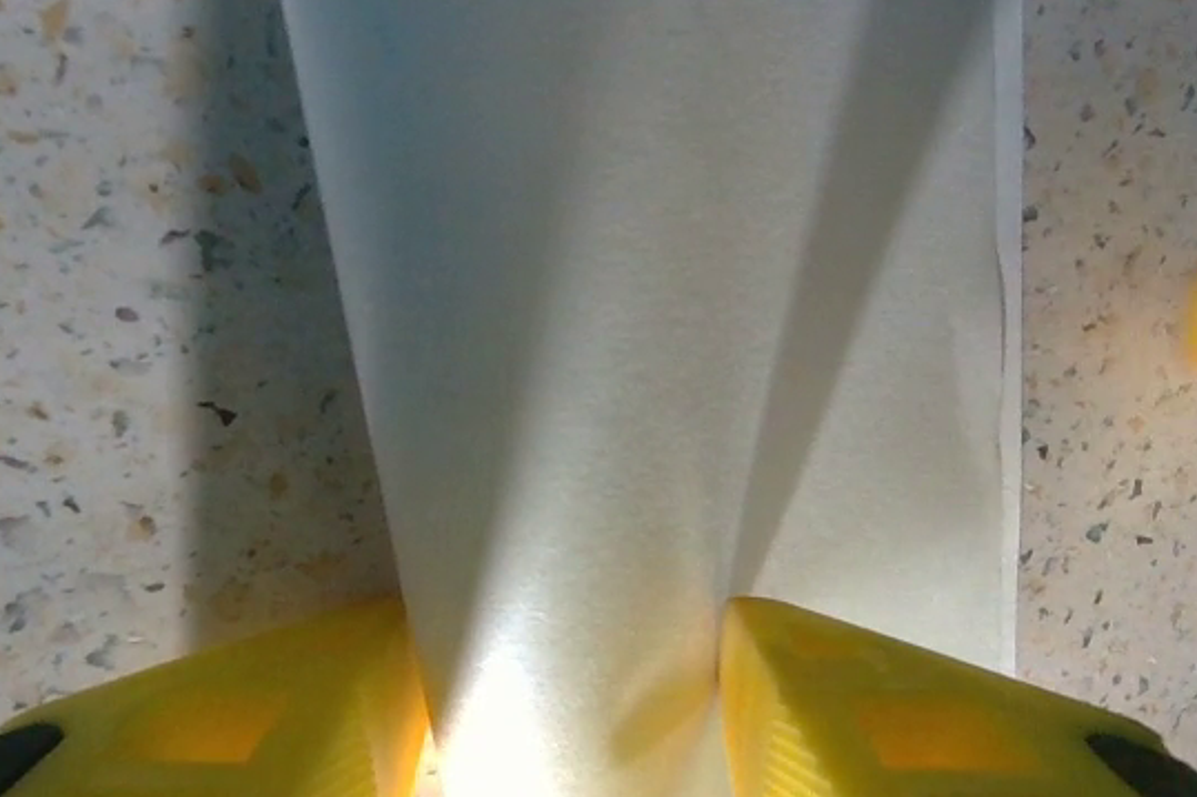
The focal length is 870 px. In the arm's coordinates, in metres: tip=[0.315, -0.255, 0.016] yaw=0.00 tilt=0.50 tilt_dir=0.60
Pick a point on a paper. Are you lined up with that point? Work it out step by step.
Paper: at (625, 194)
Where the gripper would land: (551, 620)
Error right in the picture ≈ 0.009 m
Error up in the picture ≈ 0.047 m
Picture right, in the arm's axes = (cos(yaw), sin(yaw)) = (cos(0.00), sin(0.00)) = (1.000, 0.000)
Picture up, in the arm's axes = (-sin(yaw), cos(yaw)) = (0.000, 1.000)
Move = error right × picture right + error up × picture up = 0.009 × (1.000, 0.000) + 0.047 × (0.000, 1.000) = (0.009, 0.047) m
New position = tip + move = (0.315, -0.255) + (0.009, 0.047) = (0.324, -0.208) m
Length of the move = √(0.009² + 0.047²) = 0.048 m
Lined up (within 0.02 m)? 0.048 ≥ 0.02, so no
